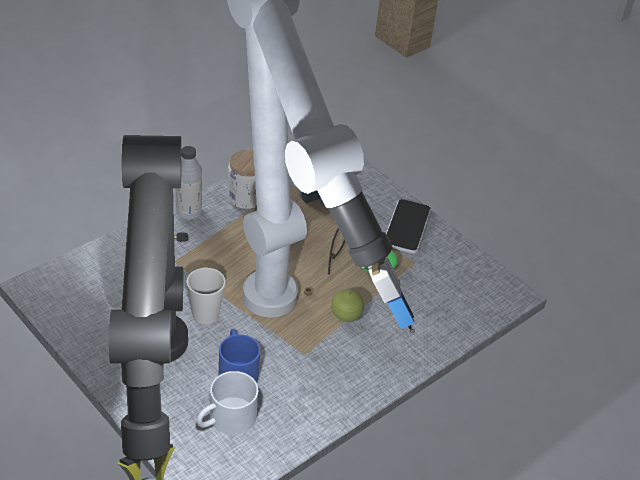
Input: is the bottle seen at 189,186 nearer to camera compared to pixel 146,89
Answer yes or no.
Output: Yes
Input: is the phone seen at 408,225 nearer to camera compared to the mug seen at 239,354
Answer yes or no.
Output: No
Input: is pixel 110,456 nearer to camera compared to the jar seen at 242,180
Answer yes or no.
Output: No
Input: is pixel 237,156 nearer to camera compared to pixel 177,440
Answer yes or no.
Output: No
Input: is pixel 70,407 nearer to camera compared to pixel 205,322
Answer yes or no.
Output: No
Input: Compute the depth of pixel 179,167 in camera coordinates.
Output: Roughly 5.5 feet from the viewpoint.
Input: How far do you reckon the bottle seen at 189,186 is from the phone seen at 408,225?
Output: About 1.6 feet, straight-line.
